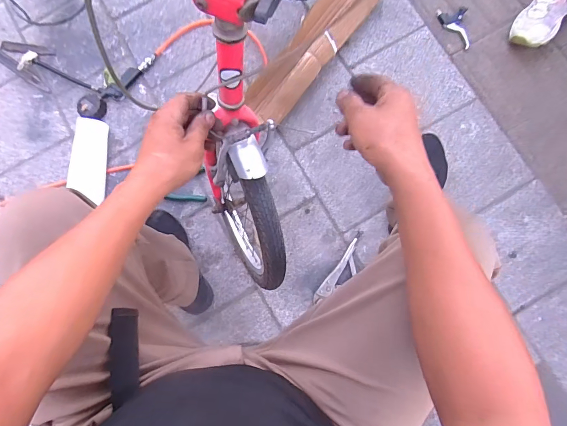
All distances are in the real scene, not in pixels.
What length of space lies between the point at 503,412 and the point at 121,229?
385 millimetres

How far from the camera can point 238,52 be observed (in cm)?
44.5

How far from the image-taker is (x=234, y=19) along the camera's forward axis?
0.375 meters

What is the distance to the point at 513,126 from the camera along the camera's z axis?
35.40 inches

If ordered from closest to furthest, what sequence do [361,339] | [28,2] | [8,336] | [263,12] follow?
[8,336] < [263,12] < [361,339] < [28,2]

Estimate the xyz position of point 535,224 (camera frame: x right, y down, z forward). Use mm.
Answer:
(607, 28, 851)

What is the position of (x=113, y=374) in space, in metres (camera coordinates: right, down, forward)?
(-0.202, 0.192, 0.422)

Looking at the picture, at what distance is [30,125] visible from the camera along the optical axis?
38.40 inches

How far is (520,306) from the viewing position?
0.842 m

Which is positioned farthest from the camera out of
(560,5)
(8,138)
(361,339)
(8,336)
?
(8,138)

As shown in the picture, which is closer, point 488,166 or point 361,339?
point 361,339

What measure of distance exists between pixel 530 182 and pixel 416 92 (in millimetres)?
365

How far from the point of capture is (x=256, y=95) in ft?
3.001

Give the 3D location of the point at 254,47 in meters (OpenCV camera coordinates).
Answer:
(-0.079, -0.453, 0.968)

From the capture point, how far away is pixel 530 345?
0.832 m

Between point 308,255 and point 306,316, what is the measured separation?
38.5 cm

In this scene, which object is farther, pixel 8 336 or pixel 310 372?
pixel 310 372

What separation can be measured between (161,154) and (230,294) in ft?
1.800

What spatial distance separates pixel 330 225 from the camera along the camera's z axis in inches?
35.87

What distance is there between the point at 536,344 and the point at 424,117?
0.607 meters

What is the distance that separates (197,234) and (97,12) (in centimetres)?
70.6

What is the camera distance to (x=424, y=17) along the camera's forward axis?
3.100ft
